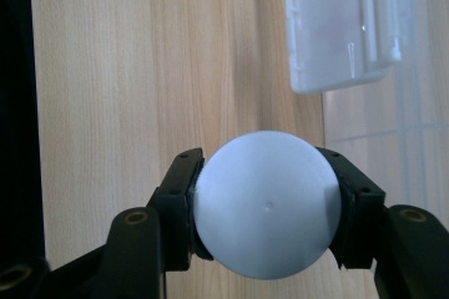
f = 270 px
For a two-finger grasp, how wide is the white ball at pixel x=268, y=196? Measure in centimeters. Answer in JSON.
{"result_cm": 4.2}
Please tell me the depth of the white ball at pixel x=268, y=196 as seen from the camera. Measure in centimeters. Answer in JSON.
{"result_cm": 7.7}
